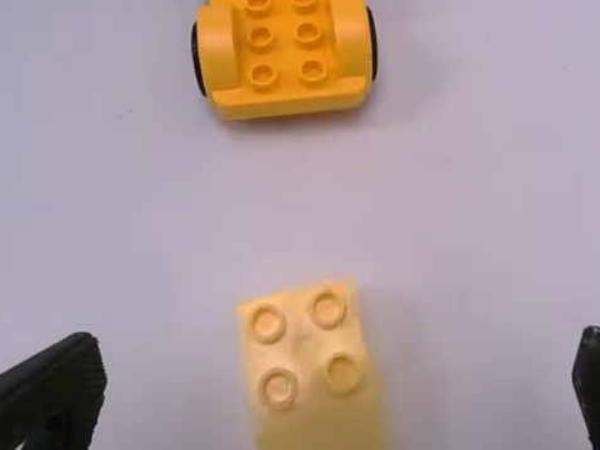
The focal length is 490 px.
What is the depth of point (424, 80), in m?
0.187
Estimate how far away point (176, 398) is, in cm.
13.9
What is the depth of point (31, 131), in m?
0.176
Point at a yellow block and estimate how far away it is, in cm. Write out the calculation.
Location: (314, 391)
Opposite edges: (247, 394), (375, 370)
Apparent size = √((375 − 247)² + (394 − 370)²) = 130 px
Actual size ≈ 3.2 cm
Distance from the camera = focal length × actual size ÷ apparent size = 490 × 3.2 ÷ 130 = 12.1 cm
